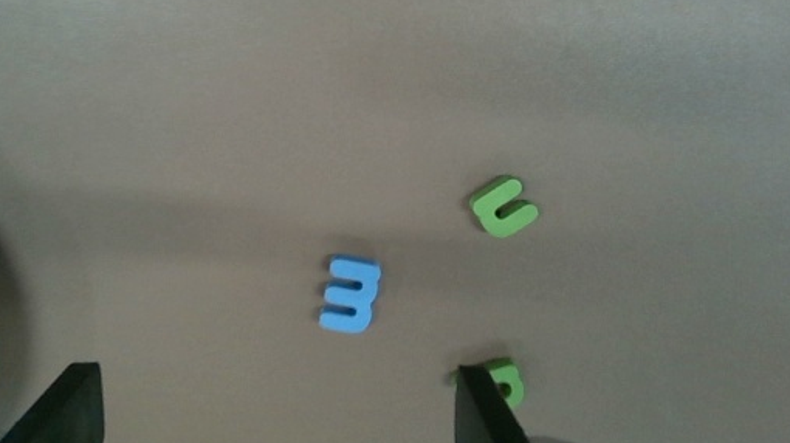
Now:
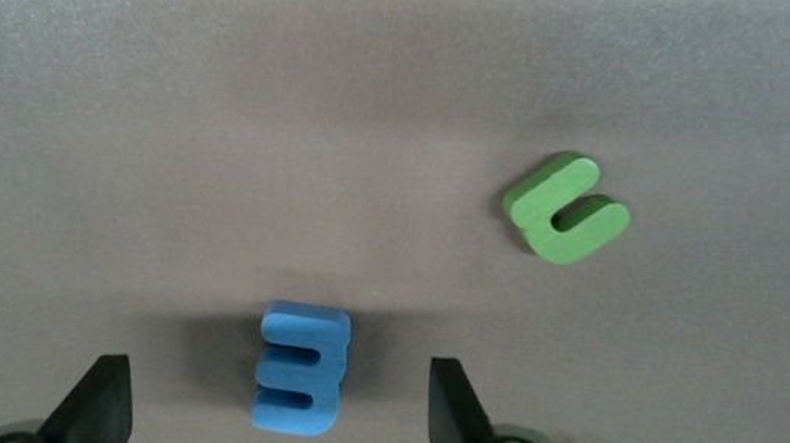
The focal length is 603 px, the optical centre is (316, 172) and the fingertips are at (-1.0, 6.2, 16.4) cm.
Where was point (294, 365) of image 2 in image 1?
[347, 290]
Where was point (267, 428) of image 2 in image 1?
[328, 327]
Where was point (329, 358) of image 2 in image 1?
[367, 287]
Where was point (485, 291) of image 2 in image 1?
[458, 253]
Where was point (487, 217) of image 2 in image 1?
[459, 209]
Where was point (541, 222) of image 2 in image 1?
[489, 213]
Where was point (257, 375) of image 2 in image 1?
[326, 296]
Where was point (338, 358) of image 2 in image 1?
[372, 287]
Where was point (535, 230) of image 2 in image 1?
[486, 217]
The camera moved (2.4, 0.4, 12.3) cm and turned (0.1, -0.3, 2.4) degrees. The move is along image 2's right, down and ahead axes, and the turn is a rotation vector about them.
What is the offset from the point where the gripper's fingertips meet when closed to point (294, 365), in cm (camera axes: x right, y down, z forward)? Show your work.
Match in image 1: (347, 290)
Lens distortion: small
Without the rotation = (347, 290) rotated by (-0.1, 0.3, -2.4) degrees = (355, 290)
Parallax in y = 290 - 365 = -75 px
Pixels from centre = 290 - 172 = 118 px
Depth = (focal length · move down - pixels from centre · move ahead) / parallax = (603 · 0.4 - 118 · 12.3) / (-75) = (241.2 - 1451.4) / (-75) = -1210.2 / (-75) = 16.1 cm
Right of the camera = (x - centre x) · depth / focal length = (294 - 316) · 16.1 / 603 = -0.6 cm
Down from the camera = (y - centre y) · depth / focal length = (365 - 172) · 16.1 / 603 = 5.2 cm
From the fingertips = (right, down, depth) - fingertips = (-0.6, 5.2, 16.1) - (-1.0, 6.2, 16.4) = (0.4, -1.0, -0.3) cm
Would closing now pinch that exact spot? maybe
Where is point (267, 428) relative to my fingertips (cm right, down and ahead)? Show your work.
Match in image 1: (328, 327)
Lens distortion: small
Without the rotation = (328, 327) rotated by (-0.1, 0.3, -2.4) degrees = (338, 327)
Parallax in y = 327 - 428 = -101 px
Pixels from centre = 327 - 172 = 155 px
Depth = (focal length · move down - pixels from centre · move ahead) / parallax = (603 · 0.4 - 155 · 12.3) / (-101) = (241.2 - 1906.5) / (-101) = -1665.3 / (-101) = 16.5 cm
Right of the camera = (x - centre x) · depth / focal length = (267 - 316) · 16.5 / 603 = -1.3 cm
Down from the camera = (y - centre y) · depth / focal length = (428 - 172) · 16.5 / 603 = 7.0 cm
From the fingertips = (right, down, depth) - fingertips = (-1.3, 7.0, 16.5) - (-1.0, 6.2, 16.4) = (-0.3, 0.8, 0.1) cm
Would closing now pinch that exact spot? yes
